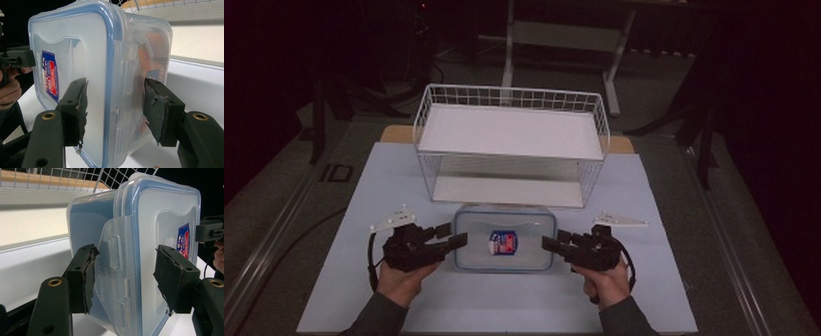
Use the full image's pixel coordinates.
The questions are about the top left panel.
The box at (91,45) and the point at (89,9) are twenty-one millimetres apart.
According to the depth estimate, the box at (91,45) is ninety-four millimetres from the camera.
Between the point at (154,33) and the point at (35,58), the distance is one hundred eighty-five millimetres.
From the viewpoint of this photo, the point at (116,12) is seventy-nine millimetres away.
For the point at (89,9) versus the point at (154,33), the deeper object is the point at (154,33).
